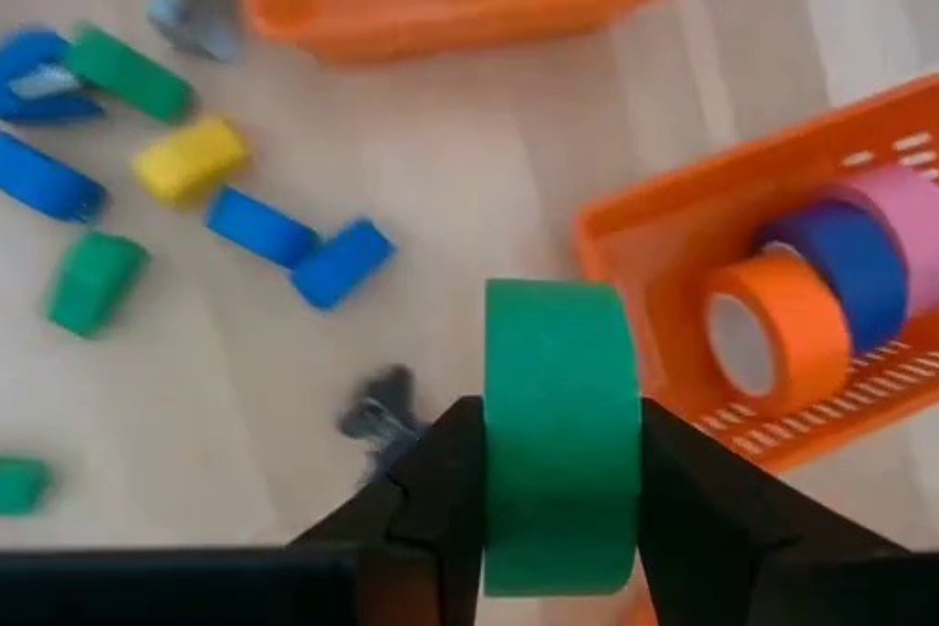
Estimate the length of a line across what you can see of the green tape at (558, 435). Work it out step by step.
True size ≈ 5.4 cm
Edge pixels: (562, 281), (562, 594)
Size in the image = 594 - 281 = 313 px
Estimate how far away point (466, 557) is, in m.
0.076
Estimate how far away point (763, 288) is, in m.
0.215
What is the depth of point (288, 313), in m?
0.242
